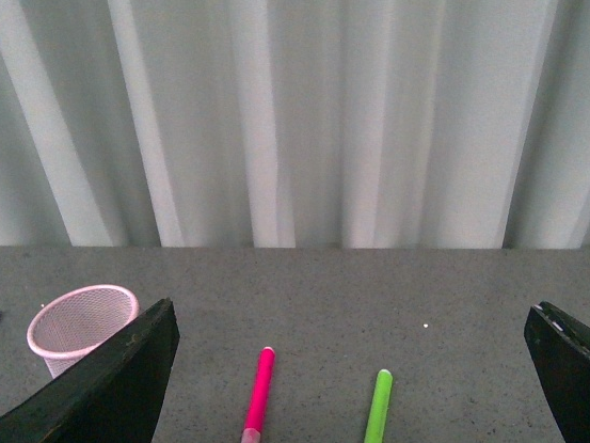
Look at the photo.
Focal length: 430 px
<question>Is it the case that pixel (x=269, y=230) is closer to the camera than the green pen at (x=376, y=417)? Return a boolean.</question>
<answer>false</answer>
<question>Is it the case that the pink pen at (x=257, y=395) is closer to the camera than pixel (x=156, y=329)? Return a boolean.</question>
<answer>false</answer>
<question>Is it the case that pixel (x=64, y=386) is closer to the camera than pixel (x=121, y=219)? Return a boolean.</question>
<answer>true</answer>
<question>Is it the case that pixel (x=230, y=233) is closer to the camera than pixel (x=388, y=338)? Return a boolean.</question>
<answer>false</answer>
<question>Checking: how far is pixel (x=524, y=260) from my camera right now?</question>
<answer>approx. 600 mm</answer>
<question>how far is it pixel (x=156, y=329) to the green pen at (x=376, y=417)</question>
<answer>approx. 347 mm</answer>
